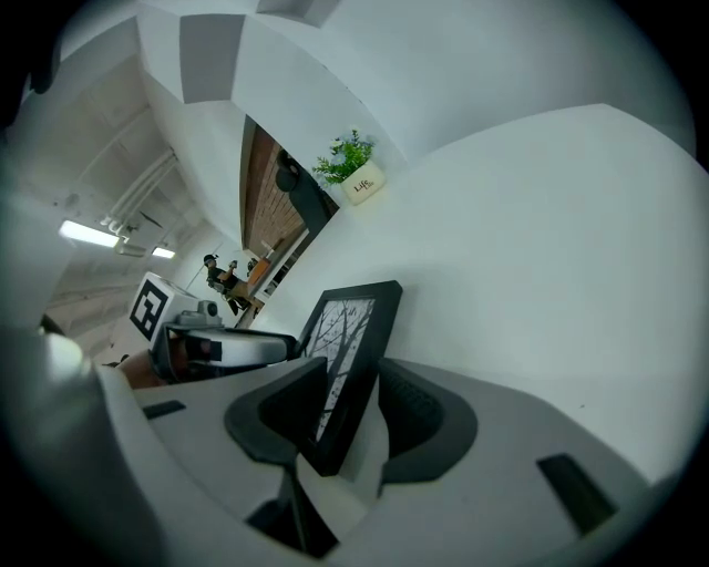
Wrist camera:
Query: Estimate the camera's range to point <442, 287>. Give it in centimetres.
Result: about 12.6 cm
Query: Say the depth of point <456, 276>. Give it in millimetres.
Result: about 122 mm
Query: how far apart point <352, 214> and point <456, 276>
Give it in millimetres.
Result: about 361 mm
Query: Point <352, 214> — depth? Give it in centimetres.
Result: about 43.1 cm
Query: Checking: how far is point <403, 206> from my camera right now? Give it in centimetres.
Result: about 25.8 cm
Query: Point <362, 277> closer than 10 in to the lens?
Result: yes
